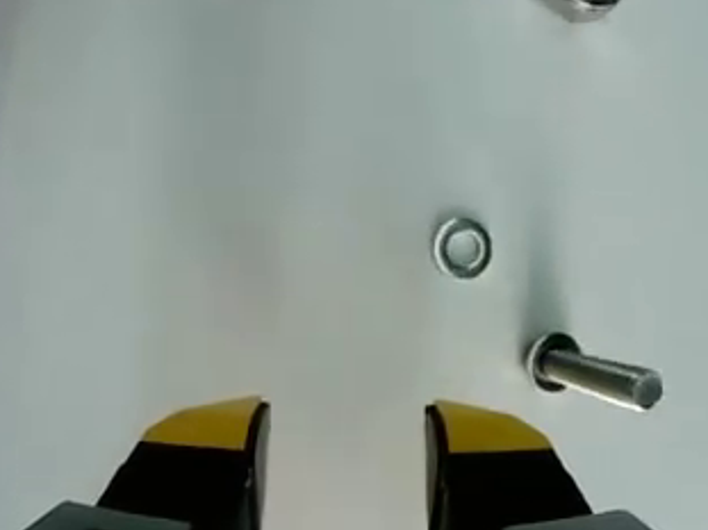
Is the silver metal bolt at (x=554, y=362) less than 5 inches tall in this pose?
Yes.
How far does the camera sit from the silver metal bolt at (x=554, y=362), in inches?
4.9 inches.
